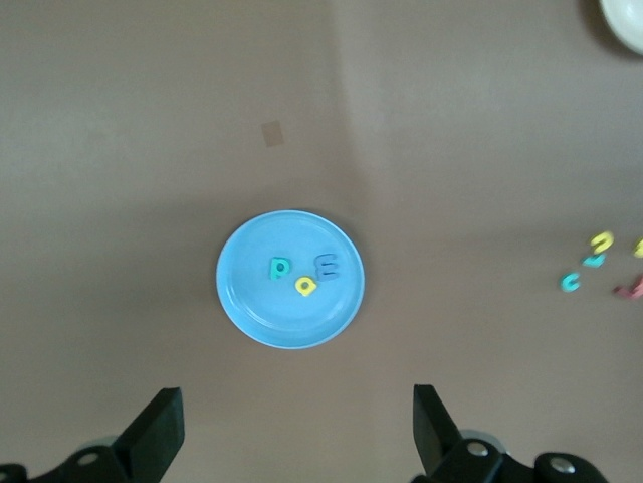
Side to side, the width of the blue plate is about 20 cm.
